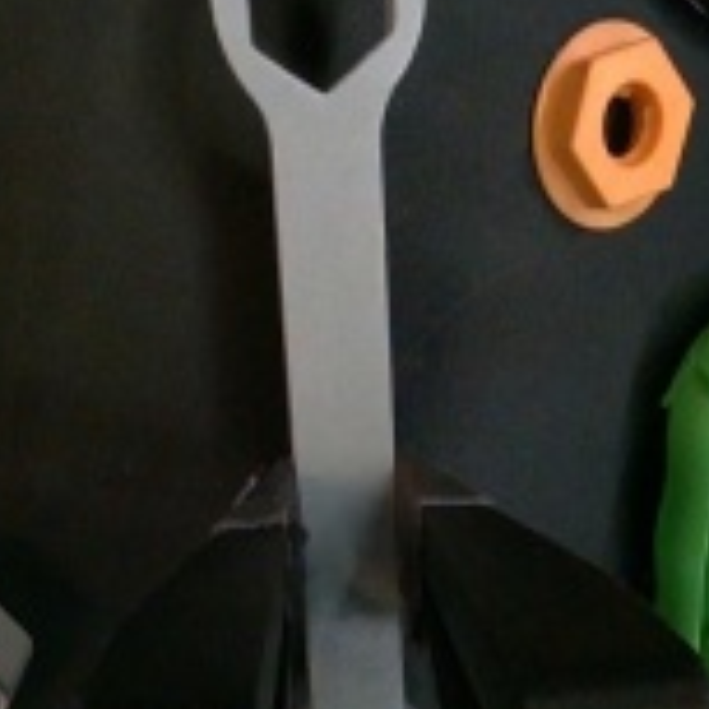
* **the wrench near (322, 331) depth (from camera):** 12 centimeters
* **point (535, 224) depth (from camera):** 17 centimeters
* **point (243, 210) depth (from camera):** 16 centimeters
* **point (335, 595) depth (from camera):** 12 centimeters
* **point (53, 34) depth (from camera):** 15 centimeters
